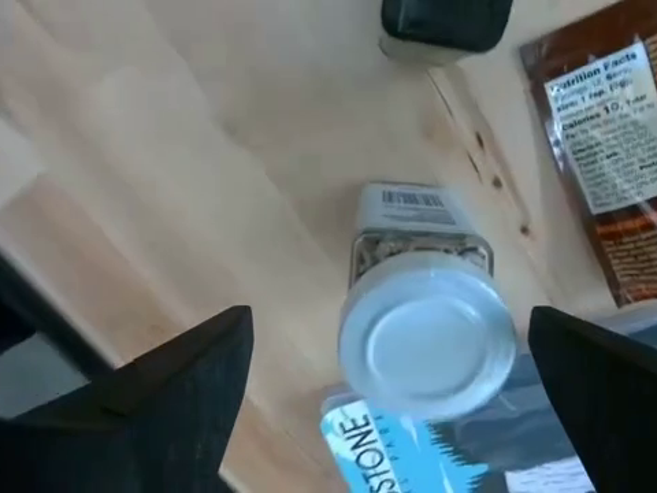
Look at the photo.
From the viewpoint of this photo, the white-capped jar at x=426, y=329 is 11 centimeters away.
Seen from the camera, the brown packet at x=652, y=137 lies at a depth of 19 centimeters.
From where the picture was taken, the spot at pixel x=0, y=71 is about 21 centimeters away.
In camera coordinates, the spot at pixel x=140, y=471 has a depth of 6 centimeters.
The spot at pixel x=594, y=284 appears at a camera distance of 21 centimeters.
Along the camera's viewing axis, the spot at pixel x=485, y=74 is 19 centimeters out.
